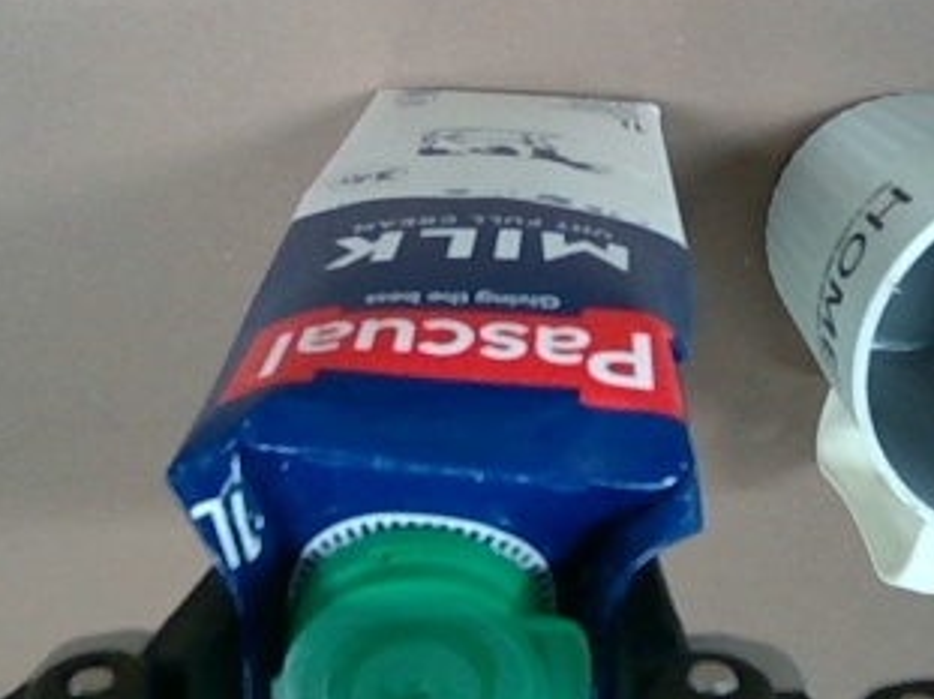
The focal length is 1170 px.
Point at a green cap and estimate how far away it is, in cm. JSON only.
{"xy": [427, 676], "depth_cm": 12.8}
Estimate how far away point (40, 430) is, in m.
0.34
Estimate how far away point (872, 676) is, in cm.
35.8
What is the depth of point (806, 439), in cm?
33.7
